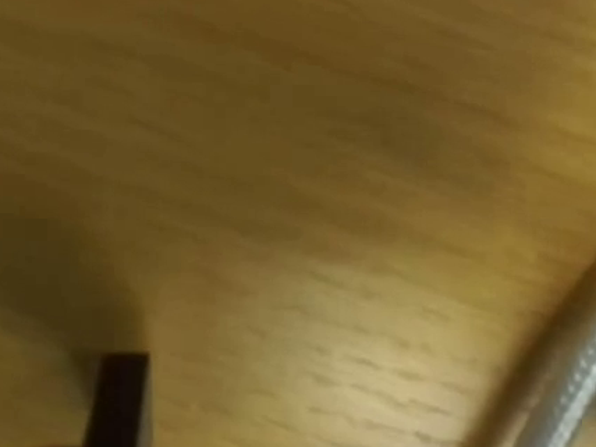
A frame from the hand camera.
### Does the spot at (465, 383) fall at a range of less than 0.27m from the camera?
Yes.

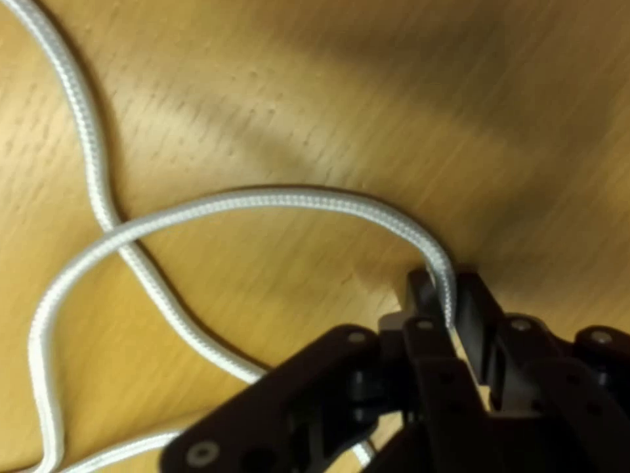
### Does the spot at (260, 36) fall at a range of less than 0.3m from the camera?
Yes.

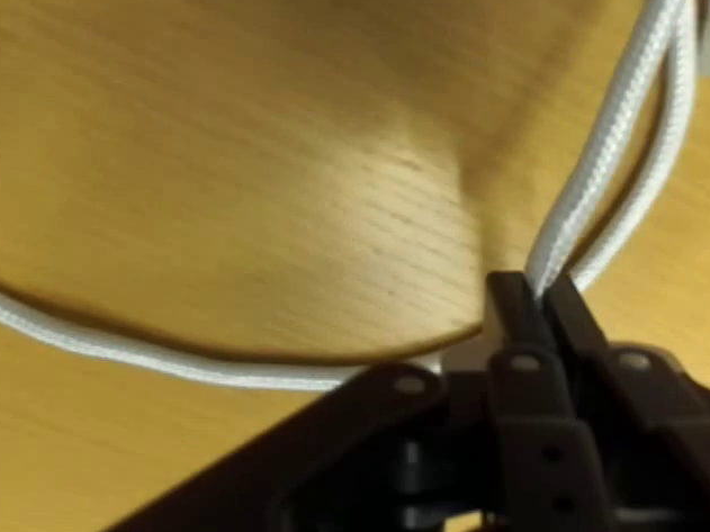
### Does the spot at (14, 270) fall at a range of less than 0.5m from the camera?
Yes.

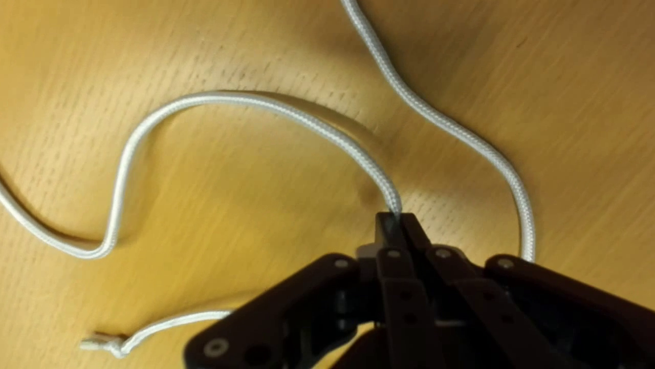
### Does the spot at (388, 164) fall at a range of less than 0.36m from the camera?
Yes.

